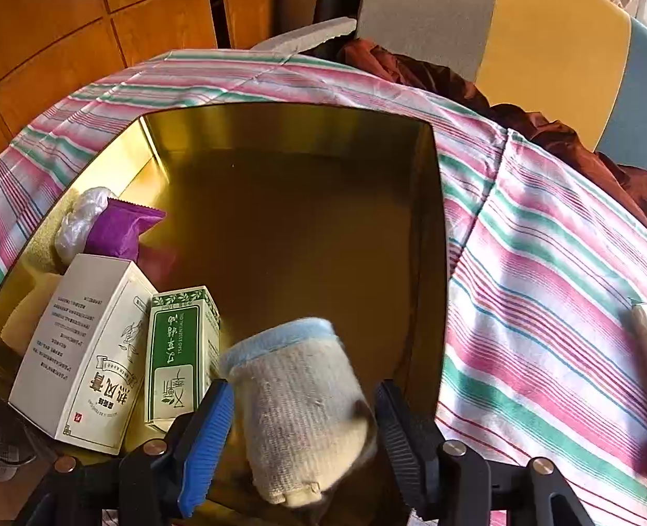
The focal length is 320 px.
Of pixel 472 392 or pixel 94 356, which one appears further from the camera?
pixel 472 392

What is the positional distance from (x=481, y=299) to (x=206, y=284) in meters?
0.185

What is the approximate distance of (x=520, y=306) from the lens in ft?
0.635

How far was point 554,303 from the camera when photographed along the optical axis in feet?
0.634

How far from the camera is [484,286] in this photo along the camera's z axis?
20.4 centimetres

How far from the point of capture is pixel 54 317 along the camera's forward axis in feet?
0.394

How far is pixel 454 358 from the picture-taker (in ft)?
0.561

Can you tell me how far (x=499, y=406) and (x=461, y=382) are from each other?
2.8cm

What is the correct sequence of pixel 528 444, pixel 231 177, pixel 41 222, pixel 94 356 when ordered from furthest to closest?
pixel 231 177, pixel 41 222, pixel 528 444, pixel 94 356

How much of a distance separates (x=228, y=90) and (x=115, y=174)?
0.219 m

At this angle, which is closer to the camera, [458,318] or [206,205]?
[458,318]

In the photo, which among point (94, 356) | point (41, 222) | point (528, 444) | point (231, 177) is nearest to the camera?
point (94, 356)

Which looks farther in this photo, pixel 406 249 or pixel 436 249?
pixel 406 249

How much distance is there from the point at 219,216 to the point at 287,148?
9.4 centimetres

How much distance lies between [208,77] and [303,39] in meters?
0.338

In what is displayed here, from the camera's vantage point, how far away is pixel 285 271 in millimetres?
207

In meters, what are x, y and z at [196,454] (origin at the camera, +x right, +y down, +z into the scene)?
(-0.033, 0.050, 0.069)

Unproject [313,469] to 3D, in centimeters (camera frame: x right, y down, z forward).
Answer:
(-0.3, 7.3, 9.7)

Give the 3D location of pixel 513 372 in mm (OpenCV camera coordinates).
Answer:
(119, 63, 164)

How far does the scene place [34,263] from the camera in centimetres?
17.1

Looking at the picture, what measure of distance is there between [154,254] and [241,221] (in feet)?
0.234

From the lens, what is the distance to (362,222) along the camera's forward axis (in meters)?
0.231

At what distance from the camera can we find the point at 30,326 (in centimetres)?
13.8
